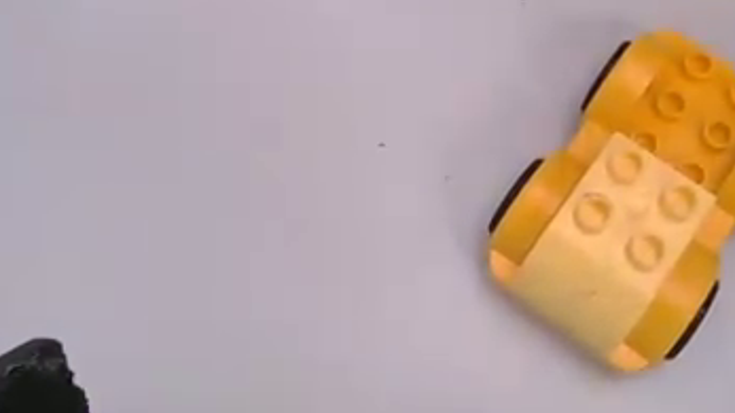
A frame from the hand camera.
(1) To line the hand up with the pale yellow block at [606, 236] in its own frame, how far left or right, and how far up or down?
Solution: right 3.4 centimeters and down 5.3 centimeters
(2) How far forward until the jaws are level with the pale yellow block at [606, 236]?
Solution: 10.3 centimeters
